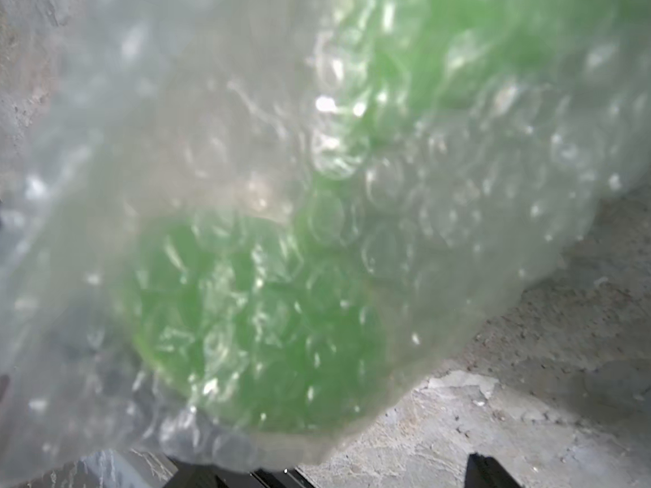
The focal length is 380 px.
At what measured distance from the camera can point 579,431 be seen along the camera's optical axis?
0.111 meters

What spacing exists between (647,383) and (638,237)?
3.8 cm

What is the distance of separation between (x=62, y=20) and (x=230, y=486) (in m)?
0.227

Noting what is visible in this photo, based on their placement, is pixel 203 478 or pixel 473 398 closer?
pixel 203 478

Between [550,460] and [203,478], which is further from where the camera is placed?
[550,460]

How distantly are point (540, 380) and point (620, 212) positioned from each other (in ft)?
0.165

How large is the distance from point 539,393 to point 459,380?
2.4 cm

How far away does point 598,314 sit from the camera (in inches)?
4.09

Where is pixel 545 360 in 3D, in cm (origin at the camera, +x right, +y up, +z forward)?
(6.7, -3.3, 11.2)

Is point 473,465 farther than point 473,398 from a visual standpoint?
No

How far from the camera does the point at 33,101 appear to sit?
8.37 inches

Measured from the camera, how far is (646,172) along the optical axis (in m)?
0.094

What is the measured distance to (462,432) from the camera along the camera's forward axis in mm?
129

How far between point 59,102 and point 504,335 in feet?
0.732

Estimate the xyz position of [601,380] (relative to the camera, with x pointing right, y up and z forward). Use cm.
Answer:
(7.9, -3.7, 10.6)

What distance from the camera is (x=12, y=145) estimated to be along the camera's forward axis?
0.761 ft

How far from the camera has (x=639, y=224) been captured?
0.316ft

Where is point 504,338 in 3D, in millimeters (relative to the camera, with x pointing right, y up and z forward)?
(56, -28, 117)

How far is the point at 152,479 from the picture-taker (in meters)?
0.222

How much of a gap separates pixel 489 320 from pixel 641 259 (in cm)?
4.1

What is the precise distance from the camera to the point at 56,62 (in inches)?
7.71
